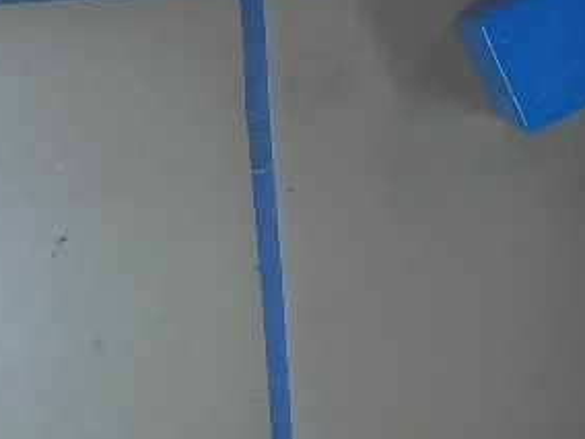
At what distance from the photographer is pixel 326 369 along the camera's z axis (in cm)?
45.4

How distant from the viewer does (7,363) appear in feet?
1.472

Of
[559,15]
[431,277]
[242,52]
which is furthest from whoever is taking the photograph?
[431,277]

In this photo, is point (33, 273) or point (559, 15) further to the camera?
point (33, 273)

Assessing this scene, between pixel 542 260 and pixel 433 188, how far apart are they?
62 mm

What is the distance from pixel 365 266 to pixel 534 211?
80mm

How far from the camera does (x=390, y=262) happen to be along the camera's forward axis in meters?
0.442

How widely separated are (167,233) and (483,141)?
0.147m

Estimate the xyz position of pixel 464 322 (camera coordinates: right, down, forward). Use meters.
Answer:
(0.081, 0.048, 0.450)

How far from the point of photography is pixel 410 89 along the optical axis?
1.388 ft

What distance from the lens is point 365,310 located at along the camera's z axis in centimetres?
44.7

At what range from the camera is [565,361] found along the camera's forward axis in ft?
1.496

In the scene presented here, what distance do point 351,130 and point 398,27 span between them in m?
0.048

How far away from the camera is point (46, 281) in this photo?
0.439m

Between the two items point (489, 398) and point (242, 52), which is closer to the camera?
point (242, 52)

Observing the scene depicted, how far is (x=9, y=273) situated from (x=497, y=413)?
0.241 m

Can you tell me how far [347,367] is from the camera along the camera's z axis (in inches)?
17.87

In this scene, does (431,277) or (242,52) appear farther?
(431,277)

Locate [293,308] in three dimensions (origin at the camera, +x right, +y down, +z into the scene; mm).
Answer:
(0, 41, 446)

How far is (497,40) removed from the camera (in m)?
0.370

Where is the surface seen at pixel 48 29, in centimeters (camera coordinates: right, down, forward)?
(-10.4, -8.1, 41.3)

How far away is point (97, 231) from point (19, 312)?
0.054 meters

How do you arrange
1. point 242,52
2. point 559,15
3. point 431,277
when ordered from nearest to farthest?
1. point 559,15
2. point 242,52
3. point 431,277
